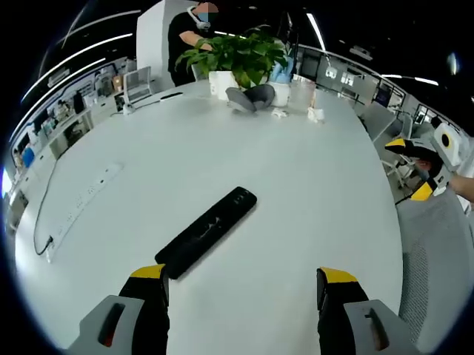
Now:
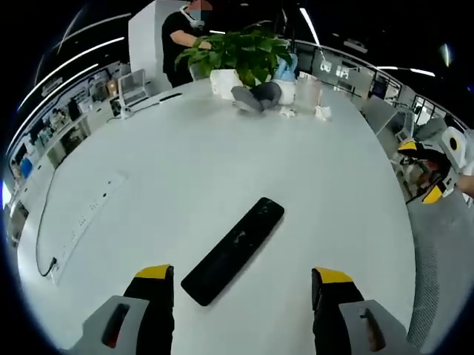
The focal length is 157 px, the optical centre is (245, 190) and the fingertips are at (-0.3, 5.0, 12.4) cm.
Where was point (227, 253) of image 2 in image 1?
[198, 234]
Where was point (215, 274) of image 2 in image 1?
[185, 251]
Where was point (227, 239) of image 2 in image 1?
[199, 222]
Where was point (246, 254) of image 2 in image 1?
[215, 236]
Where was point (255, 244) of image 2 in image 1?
[225, 228]
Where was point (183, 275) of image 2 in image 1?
[158, 251]
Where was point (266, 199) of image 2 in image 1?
[241, 188]
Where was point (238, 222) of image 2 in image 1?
[212, 207]
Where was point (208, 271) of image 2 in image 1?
[179, 247]
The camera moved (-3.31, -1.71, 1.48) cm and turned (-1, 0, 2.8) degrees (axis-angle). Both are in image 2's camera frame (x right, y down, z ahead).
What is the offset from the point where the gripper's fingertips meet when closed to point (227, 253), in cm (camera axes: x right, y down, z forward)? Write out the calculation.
Match in image 1: (198, 234)
Lens distortion: small
Without the rotation = (198, 234) rotated by (1, 0, -2.8) degrees = (200, 233)
Disparity in x = 200 - 227 = -27 px
Pixels from centre = 200 - 245 = -45 px
Depth = (focal length · move right - pixels from centre · move ahead) / disparity = (157 · (-3.31) - (-45) · 1.48) / (-27) = (-519.67 - (-66.6)) / (-27) = -453.07 / (-27) = 16.8 cm
Right of the camera ≈ -2.1 cm
Down from the camera ≈ 7.1 cm
From the fingertips = (right, down, depth) - fingertips = (-2.1, 7.1, 16.8) - (-0.3, 5.0, 12.4) = (-1.8, 2.1, 4.4) cm
Between the fingers? no
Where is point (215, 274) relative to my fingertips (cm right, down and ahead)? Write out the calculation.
Match in image 1: (185, 251)
Lens distortion: too large to triangulate
Estimated depth ≈ 14.3 cm
Right of the camera ≈ -3.1 cm
Down from the camera ≈ 8.6 cm
From the fingertips = (right, down, depth) - fingertips = (-3.1, 8.6, 14.3) - (-0.3, 5.0, 12.4) = (-2.8, 3.6, 1.9) cm
Between the fingers? no
